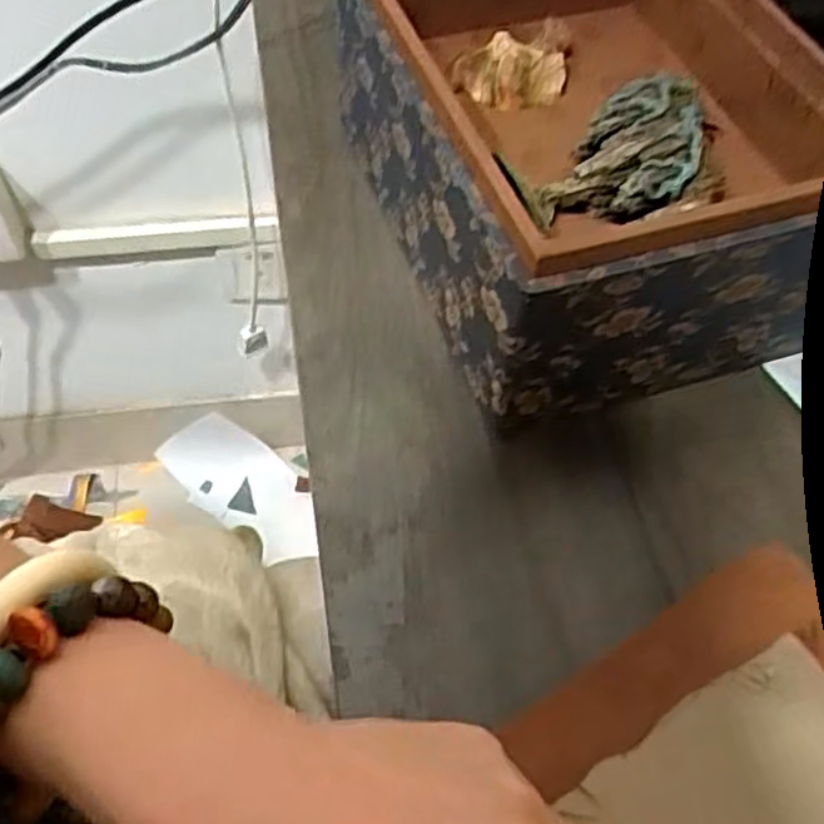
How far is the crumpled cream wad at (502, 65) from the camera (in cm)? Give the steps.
Edges: (450, 70), (567, 70)
Real size ≈ 5.3 cm
Size in the image = 567 − 450 = 117 px
Focal length ≈ 870 px
Depth = focal length × real size / size in the image = 870 × 5.3 / 117 = 39.4 cm
